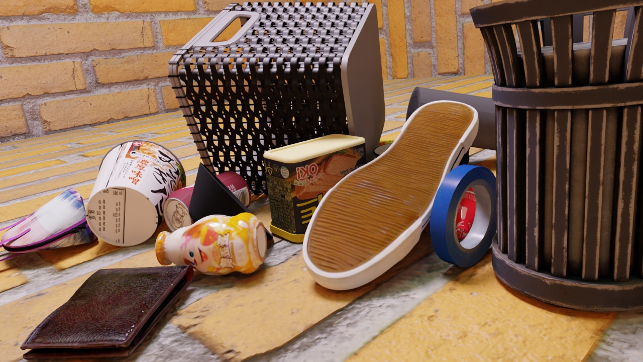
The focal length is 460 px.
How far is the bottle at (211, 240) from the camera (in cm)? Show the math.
Opposite edges: (155, 249), (267, 241)
Real span across the view ≈ 11.6 cm
Apparent span = √((267 − 155)² + (249 − 241)²) = 112 px
Distance = focal length × real span ÷ apparent span = 460 × 11.6 ÷ 112 = 47.6 cm
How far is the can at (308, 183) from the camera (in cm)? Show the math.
Opposite edges: (302, 141), (302, 242)
Real span across the view ≈ 12.6 cm
Apparent span = 242 − 141 = 101 px
Distance = focal length × real span ÷ apparent span = 460 × 12.6 ÷ 101 = 57.4 cm
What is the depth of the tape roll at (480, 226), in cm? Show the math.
Opposite edges: (463, 164), (463, 267)
Real span across the view ≈ 9.6 cm
Apparent span = 267 − 164 = 103 px
Distance = focal length × real span ÷ apparent span = 460 × 9.6 ÷ 103 = 42.9 cm
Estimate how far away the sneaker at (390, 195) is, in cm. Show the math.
Opposite edges: (313, 277), (477, 113)
Real span across the view ≈ 26.1 cm
Apparent span = √((477 − 313)² + (277 − 113)²) = 232 px
Distance = focal length × real span ÷ apparent span = 460 × 26.1 ÷ 232 = 51.8 cm
